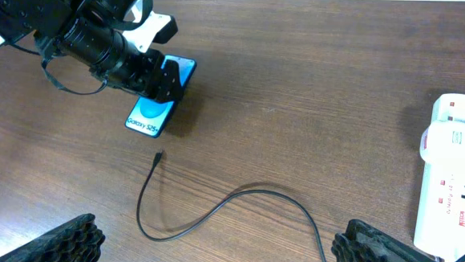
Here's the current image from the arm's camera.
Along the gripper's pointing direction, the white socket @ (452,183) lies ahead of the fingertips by 18.3 centimeters.
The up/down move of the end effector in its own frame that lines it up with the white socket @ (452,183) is 10.7 centimeters down.
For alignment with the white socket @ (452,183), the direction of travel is right.
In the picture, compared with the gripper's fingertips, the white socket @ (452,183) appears higher.
